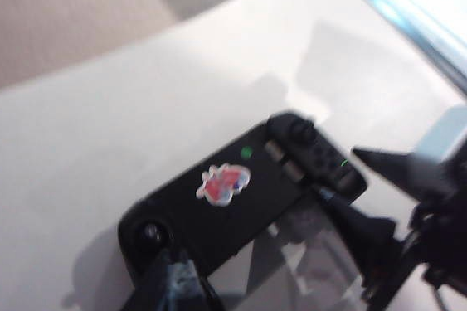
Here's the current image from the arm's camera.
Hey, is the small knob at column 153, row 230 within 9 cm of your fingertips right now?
no
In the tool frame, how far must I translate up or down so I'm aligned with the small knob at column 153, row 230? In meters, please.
down by 0.140
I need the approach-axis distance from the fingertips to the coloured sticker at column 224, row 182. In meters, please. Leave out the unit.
0.195
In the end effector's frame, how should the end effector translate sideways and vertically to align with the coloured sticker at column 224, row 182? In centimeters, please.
right by 2.1, down by 13.4
